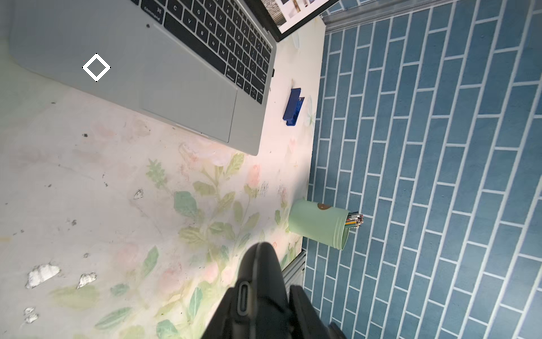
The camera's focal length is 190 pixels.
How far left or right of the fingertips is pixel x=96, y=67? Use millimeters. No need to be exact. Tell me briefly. For the fingers to line up with pixel x=96, y=67, the hand should shift 153 mm left.
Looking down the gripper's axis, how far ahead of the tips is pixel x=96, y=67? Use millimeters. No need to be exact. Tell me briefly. For the fingertips to be even with pixel x=96, y=67, the arm must advance 136 mm.
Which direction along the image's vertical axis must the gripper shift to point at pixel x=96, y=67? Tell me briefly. In the camera picture, the vertical way to aim at pixel x=96, y=67 is up.
